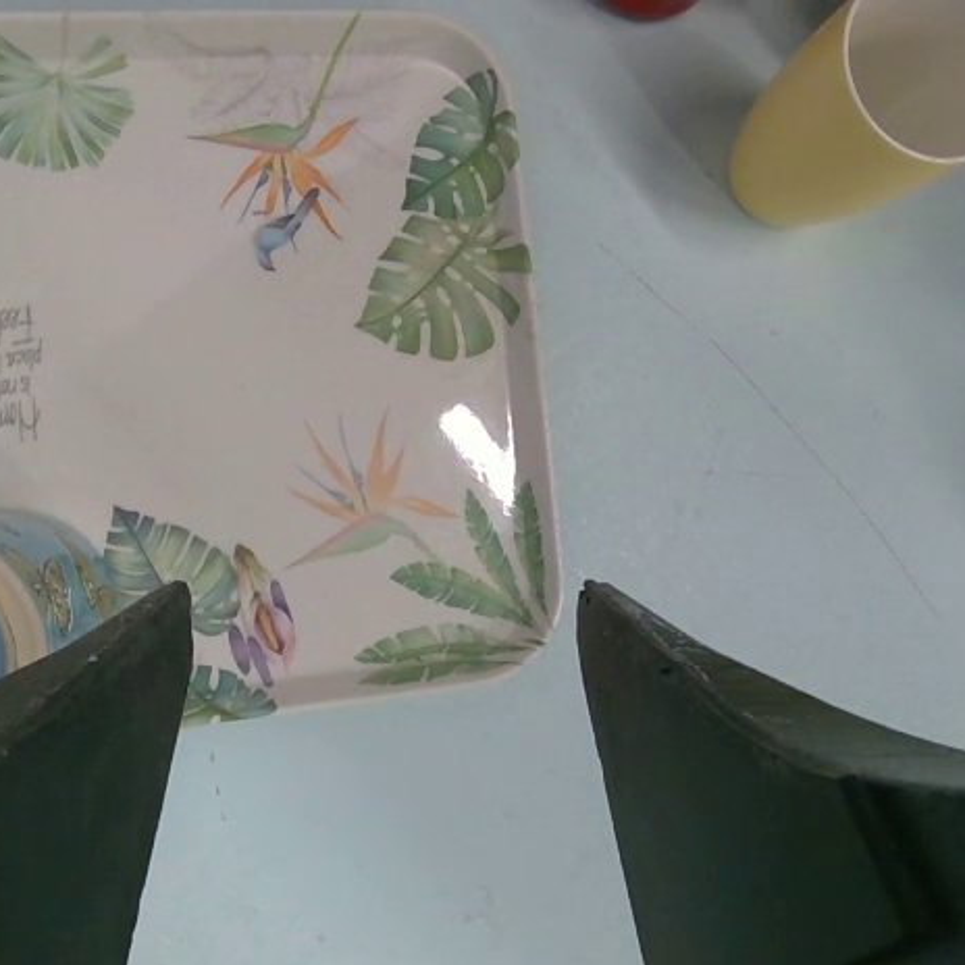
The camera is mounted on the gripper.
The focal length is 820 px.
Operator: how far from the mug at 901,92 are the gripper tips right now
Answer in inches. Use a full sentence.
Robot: The gap from the gripper tips to the mug at 901,92 is around 14.7in.
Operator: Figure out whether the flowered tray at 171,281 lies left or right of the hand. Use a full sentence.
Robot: With respect to the fingers, the flowered tray at 171,281 is located on the left.
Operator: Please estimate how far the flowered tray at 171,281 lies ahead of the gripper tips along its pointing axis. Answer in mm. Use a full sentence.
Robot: Along the gripper's pointing direction, the flowered tray at 171,281 lies ahead of the fingertips by 222mm.
